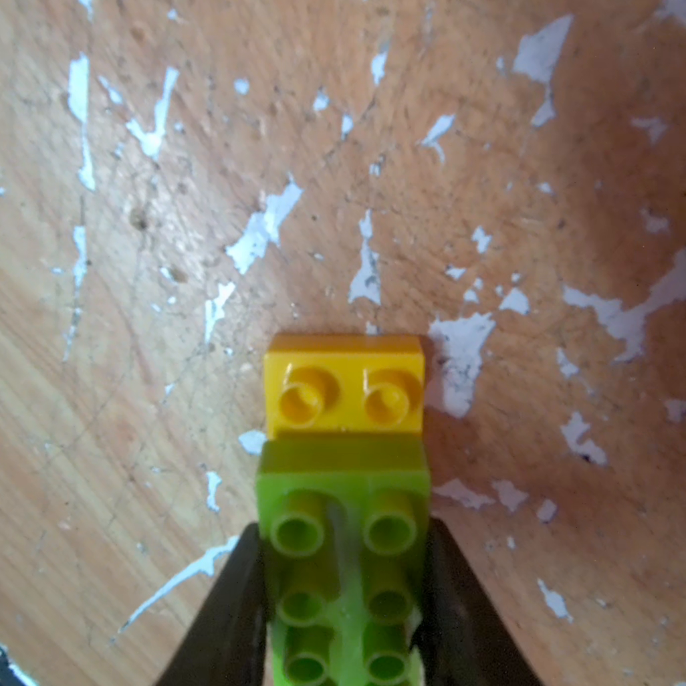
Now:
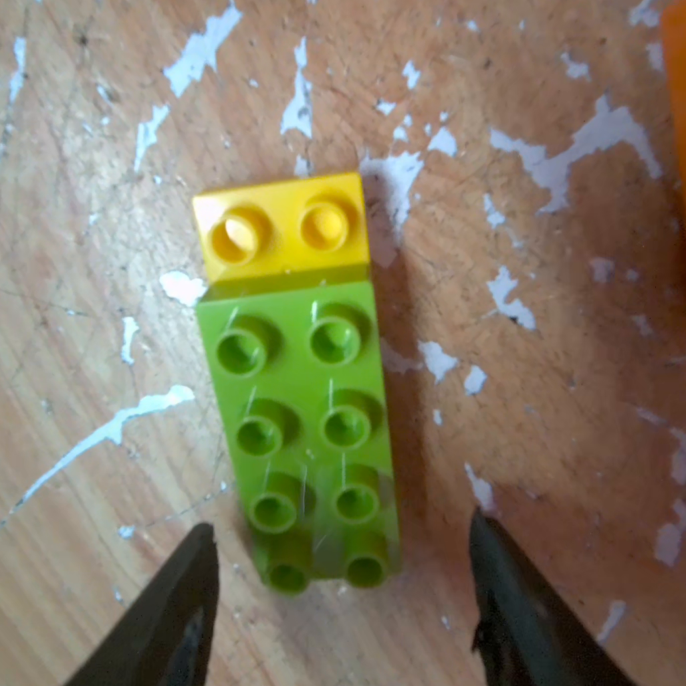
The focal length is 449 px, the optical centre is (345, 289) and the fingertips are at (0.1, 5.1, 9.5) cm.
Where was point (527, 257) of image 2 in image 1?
[600, 402]
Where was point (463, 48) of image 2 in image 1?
[536, 210]
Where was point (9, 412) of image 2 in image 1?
[107, 554]
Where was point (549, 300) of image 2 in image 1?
[621, 439]
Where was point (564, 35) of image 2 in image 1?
[644, 191]
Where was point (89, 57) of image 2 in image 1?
[150, 240]
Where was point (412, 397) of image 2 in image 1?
[487, 527]
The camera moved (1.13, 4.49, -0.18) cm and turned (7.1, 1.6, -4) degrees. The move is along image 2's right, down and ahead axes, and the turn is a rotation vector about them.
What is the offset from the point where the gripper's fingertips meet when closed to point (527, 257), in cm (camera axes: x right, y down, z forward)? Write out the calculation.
In image 1: (600, 402)
Lens distortion: small
Without the rotation = (600, 402) rotated by (-7.1, -1.6, 4) degrees = (583, 479)
Parallax in y = 479 − 257 = 222 px
Pixels from centre = 479 − 289 = 190 px
Depth = (focal length × move down − pixels from centre × move ahead) / parallax = (449 × 4.49 − 190 × (-0.18)) / 222 = (2016.01 − (-34.2)) / 222 = 2050.21 / 222 = 9.2 cm
Right of the camera = (x − centre x) × depth / focal length = (527 − 345) × 9.2 / 449 = 3.7 cm
Down from the camera = (y − centre y) × depth / focal length = (257 − 289) × 9.2 / 449 = -0.7 cm
From the fingertips = (right, down, depth) − fingertips = (3.7, -0.7, 9.2) − (0.1, 5.1, 9.5) = (3.6, -5.8, -0.3) cm
Is that point where the fingertips would close? no
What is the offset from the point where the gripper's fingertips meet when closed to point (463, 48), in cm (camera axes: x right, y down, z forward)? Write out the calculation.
In image 1: (536, 210)
Lens distortion: small
Without the rotation = (536, 210) rotated by (-7.1, -1.6, 4) degrees = (522, 280)
Parallax in y = 280 − 48 = 232 px
Pixels from centre = 280 − 289 = -9 px
Depth = (focal length × move down − pixels from centre × move ahead) / parallax = (449 × 4.49 − (-9) × (-0.18)) / 232 = (2016.01 − 1.62) / 232 = 2014.39 / 232 = 8.7 cm
Right of the camera ≈ 2.3 cm
Down from the camera ≈ -4.4 cm
From the fingertips = (right, down, depth) − fingertips = (2.3, -4.4, 8.7) − (0.1, 5.1, 9.5) = (2.2, -9.5, -0.8) cm
Is that point where the fingertips would close? no
